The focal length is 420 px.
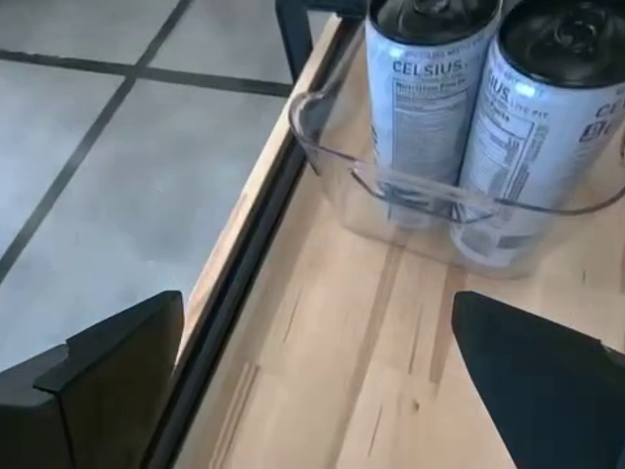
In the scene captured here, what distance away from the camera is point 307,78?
388mm

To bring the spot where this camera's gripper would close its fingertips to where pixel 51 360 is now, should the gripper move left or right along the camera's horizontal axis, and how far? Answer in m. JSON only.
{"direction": "left", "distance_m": 0.045}

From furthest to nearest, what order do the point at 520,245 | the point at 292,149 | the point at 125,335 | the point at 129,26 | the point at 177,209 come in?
the point at 129,26, the point at 177,209, the point at 292,149, the point at 520,245, the point at 125,335

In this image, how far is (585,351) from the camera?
2.95 inches

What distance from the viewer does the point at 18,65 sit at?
2.09 metres

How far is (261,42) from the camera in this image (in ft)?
5.88

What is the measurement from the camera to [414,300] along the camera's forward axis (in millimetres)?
287

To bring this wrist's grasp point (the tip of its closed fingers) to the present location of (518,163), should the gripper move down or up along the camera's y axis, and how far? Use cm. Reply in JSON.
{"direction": "up", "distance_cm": 5.2}

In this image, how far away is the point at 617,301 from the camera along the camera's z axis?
0.27 metres

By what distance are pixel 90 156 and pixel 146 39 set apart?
0.69 metres

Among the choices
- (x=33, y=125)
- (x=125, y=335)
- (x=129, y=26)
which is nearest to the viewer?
(x=125, y=335)

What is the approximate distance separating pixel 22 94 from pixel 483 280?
238.2cm

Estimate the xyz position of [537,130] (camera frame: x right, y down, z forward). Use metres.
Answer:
(0.092, -0.042, 0.178)

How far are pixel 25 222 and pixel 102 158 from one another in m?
0.38

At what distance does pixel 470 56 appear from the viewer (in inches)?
7.12

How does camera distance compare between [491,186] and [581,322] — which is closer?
[491,186]

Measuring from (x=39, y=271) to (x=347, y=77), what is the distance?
1.48m

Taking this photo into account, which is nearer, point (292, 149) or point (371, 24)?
point (371, 24)

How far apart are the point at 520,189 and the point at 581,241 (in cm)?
10.9

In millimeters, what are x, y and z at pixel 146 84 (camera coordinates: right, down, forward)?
(-735, -665, 1818)

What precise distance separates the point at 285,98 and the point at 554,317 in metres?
1.48

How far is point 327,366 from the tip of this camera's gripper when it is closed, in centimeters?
17.9

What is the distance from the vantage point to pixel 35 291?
1.40 m

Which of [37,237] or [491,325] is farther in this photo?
[37,237]

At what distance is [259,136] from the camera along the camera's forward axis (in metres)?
1.55

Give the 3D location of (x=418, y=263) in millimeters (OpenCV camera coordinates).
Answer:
(73, 20, 297)

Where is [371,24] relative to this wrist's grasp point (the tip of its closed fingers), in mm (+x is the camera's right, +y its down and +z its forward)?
(22, -111, 74)
